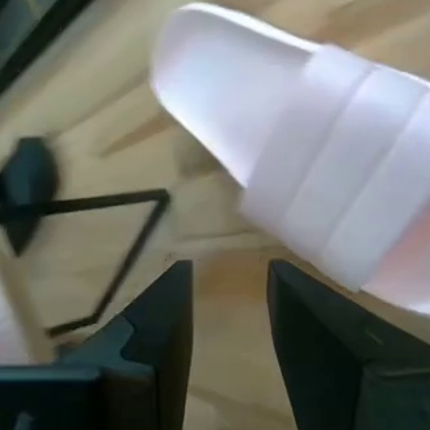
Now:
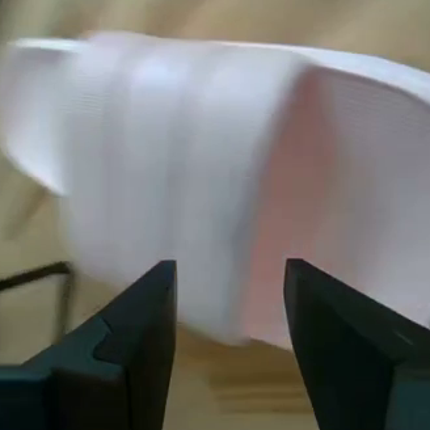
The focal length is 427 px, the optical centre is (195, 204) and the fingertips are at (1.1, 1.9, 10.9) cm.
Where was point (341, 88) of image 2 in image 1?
out of view
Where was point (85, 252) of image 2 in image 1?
[252, 207]
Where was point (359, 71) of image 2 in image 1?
out of view
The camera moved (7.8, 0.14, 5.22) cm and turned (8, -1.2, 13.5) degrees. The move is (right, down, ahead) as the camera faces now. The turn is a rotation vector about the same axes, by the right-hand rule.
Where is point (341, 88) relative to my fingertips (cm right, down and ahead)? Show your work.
Match in image 1: out of view, so can't triangulate
Depth ~ 11.1 cm
Right of the camera = (x - centre x) * depth / focal length = (341 - 195) * 11.1 / 427 = 3.8 cm
Down from the camera = (y - centre y) * depth / focal length = (88 - 204) * 11.1 / 427 = -3.0 cm
From the fingertips = (right, down, depth) - fingertips = (3.8, -3.0, 11.1) - (1.1, 1.9, 10.9) = (2.7, -4.9, 0.2) cm
Between the fingers? no
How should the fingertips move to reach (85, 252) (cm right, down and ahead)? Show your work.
Match in image 1: (252, 207)
Lens distortion: small
With the camera's turn undone = (252, 207) rotated by (-8, 1.2, -13.5) degrees = (268, 252)
Shift in x = 268 - 85 = 183 px
Pixels from centre = 268 - 195 = 73 px
Depth = (focal length * move right - pixels from centre * move ahead) / shift = (427 * 7.8 - 73 * 5.22) / 183 = (3330.6 - 381.06) / 183 = 2949.54 / 183 = 16.1 cm
Right of the camera = (x - centre x) * depth / focal length = (85 - 195) * 16.1 / 427 = -4.1 cm
Down from the camera = (y - centre y) * depth / focal length = (252 - 204) * 16.1 / 427 = 1.8 cm
From the fingertips = (right, down, depth) - fingertips = (-4.1, 1.8, 16.1) - (1.1, 1.9, 10.9) = (-5.2, -0.1, 5.2) cm
Between the fingers? no
